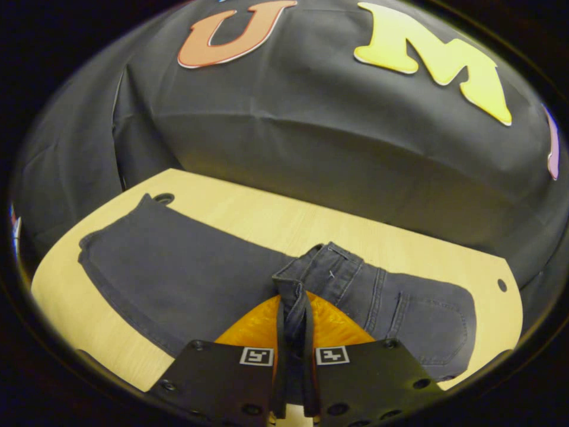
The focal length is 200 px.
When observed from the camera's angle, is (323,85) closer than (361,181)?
Yes

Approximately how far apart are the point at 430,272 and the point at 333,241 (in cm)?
21.1

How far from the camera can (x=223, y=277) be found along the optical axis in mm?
200

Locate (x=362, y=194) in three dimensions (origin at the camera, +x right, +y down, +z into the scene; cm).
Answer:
(16.5, -4.7, 37.8)

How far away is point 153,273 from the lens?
0.612 feet

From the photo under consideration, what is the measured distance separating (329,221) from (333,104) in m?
0.26

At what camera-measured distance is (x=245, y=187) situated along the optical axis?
47.2 centimetres

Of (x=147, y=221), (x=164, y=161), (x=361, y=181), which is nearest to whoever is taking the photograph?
(x=147, y=221)

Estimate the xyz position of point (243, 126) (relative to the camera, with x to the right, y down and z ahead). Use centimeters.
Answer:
(-9.3, -21.9, 37.4)

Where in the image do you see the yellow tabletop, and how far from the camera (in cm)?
[279, 219], 36.8 cm

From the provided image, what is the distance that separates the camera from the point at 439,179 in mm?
284

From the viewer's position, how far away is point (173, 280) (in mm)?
185

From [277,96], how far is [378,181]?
11.08 inches

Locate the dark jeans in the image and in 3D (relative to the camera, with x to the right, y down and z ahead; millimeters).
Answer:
(178, 272), at (-130, 80, 195)

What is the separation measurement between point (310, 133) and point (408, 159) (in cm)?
19.8

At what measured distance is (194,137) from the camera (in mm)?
434

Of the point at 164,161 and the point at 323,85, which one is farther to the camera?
the point at 164,161

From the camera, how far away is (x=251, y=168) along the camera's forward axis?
43.9cm

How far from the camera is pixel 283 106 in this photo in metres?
0.32
